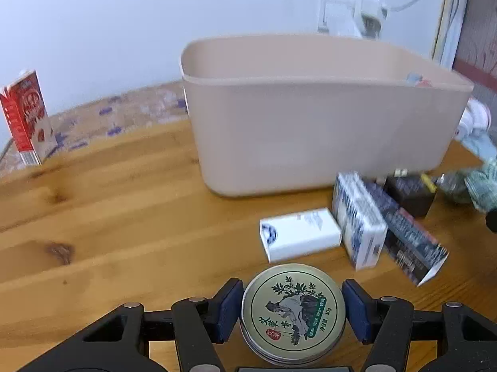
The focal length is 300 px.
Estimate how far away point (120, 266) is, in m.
0.21
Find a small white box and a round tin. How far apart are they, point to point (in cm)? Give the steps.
Small white box: pixel (288, 236), depth ≈ 23.0 cm
Round tin: pixel (292, 312), depth ≈ 13.0 cm
Offset across the image ≈ 2.7 cm
Depth offset = 23.0 - 13.0 = 10.0 cm
Total distance = sqrt(offset across the image^2 + depth offset^2) = sqrt(2.7^2 + 10.0^2) = 10.4 cm
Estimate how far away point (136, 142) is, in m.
0.35
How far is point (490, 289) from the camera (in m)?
0.21
